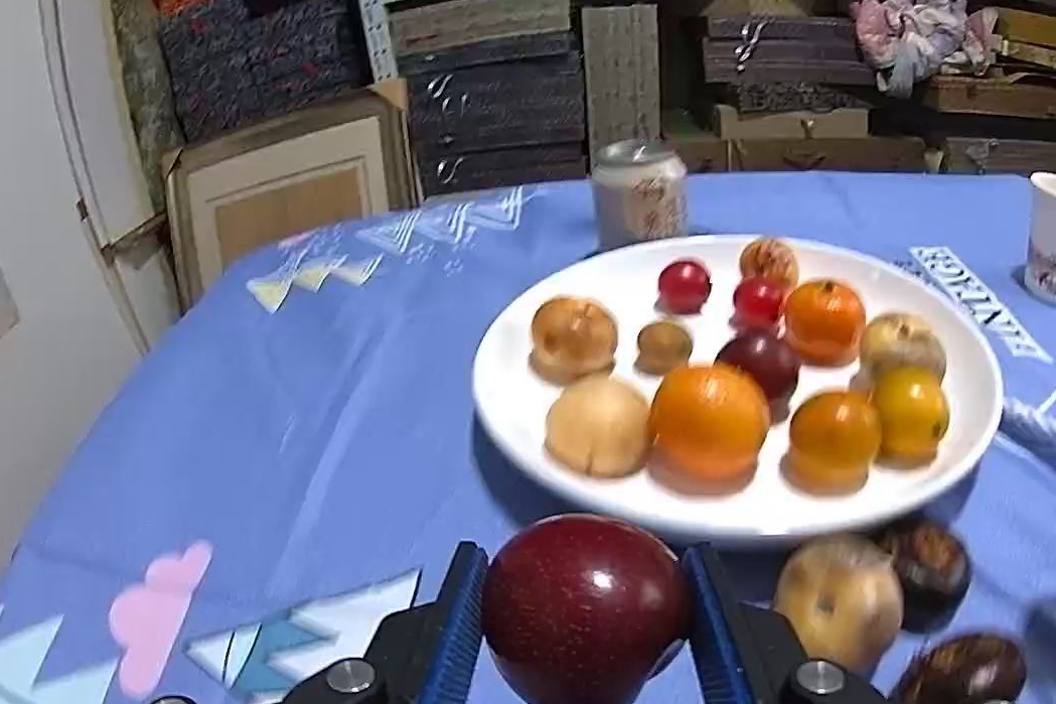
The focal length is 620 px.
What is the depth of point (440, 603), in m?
0.097
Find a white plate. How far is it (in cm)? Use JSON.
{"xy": [969, 387], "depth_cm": 25.1}
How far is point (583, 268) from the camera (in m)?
0.371
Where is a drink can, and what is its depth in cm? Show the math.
Position in the image: (639, 178)
Opposite edges: (594, 197), (685, 186)
Apparent size = √((685 − 594)² + (197 − 186)²) = 92 px
Real size ≈ 6.1 cm
Depth = focal length × real size ÷ apparent size = 620 × 6.1 ÷ 92 = 41.1 cm
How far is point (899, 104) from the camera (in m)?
1.146
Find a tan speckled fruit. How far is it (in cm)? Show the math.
Position in the image: (600, 419)
Opposite edges: (547, 427), (646, 427)
Apparent size = 646 − 547 = 99 px
Real size ≈ 4.1 cm
Depth = focal length × real size ÷ apparent size = 620 × 4.1 ÷ 99 = 25.7 cm
